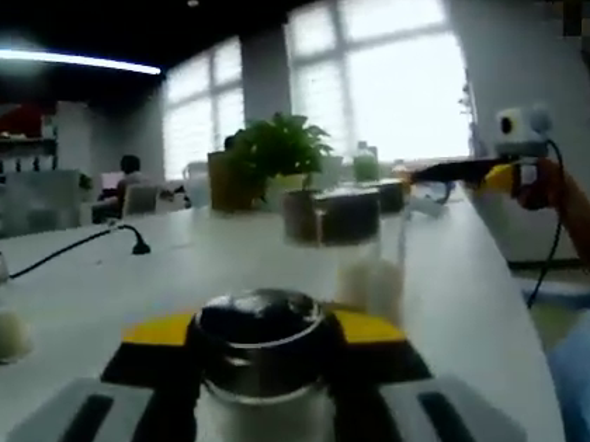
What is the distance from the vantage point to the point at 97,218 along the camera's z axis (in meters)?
2.547

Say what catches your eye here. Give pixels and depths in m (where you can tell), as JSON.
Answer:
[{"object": "black cable", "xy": [76, 243]}, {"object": "white table", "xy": [132, 289], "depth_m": 0.337}, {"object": "seasoning bottle", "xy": [261, 409]}, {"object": "potted plant", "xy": [273, 152], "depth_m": 1.031}]

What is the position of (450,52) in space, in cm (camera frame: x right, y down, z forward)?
(137.2, -136.8, 194.0)

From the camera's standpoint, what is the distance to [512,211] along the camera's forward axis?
6.461 feet

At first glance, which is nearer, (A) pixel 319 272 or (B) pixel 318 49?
(A) pixel 319 272

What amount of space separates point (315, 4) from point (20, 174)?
3.002 meters

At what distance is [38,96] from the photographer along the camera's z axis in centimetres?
315.7

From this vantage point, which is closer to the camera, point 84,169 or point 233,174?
point 233,174

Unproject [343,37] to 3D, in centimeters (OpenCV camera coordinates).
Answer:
(51.0, -174.7, 240.0)

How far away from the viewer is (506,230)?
202.6cm

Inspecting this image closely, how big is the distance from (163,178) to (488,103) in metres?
4.383

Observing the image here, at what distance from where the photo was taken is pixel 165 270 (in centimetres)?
42.4

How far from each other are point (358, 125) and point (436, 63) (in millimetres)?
927

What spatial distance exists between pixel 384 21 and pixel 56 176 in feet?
9.252

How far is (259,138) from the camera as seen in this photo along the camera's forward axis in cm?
103.4

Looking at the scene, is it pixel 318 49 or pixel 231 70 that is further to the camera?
pixel 231 70

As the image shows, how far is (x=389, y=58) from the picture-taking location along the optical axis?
223.4 centimetres

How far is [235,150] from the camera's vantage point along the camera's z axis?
110.3 centimetres
